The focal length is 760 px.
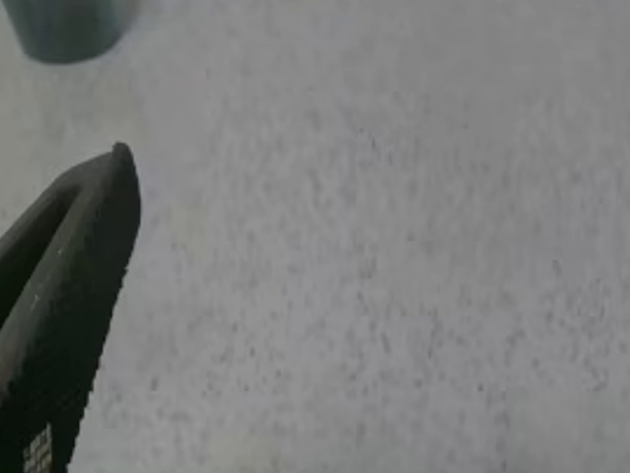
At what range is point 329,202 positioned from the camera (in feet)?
1.455

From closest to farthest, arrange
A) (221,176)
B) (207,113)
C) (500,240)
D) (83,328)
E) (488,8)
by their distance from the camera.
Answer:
(83,328), (500,240), (221,176), (207,113), (488,8)

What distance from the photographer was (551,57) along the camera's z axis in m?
0.549

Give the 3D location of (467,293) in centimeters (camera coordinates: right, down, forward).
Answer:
(8.0, 3.0, 39.5)

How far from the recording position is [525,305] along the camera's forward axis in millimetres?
390

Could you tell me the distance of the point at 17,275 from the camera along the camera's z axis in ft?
0.317

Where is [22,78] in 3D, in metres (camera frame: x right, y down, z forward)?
(-0.202, -0.110, 0.534)

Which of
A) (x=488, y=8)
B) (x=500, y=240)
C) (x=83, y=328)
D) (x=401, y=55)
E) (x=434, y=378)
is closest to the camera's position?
(x=83, y=328)

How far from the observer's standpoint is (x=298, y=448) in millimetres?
337

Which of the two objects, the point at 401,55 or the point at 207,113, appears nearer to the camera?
the point at 207,113

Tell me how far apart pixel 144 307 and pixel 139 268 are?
28 millimetres

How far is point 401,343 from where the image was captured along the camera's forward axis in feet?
1.229

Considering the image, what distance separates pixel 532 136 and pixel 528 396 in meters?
0.197

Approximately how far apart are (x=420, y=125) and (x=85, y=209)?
40.8 centimetres

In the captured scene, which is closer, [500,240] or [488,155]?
[500,240]

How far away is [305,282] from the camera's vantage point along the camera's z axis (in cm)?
40.2

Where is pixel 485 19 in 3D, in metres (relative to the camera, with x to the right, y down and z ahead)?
(0.135, -0.170, 0.587)

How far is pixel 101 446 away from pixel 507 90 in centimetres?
34.9

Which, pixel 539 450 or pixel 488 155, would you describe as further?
pixel 488 155

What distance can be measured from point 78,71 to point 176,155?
0.403ft

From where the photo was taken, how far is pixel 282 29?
577mm

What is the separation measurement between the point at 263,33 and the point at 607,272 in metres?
0.310

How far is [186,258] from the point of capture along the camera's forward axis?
0.415 m
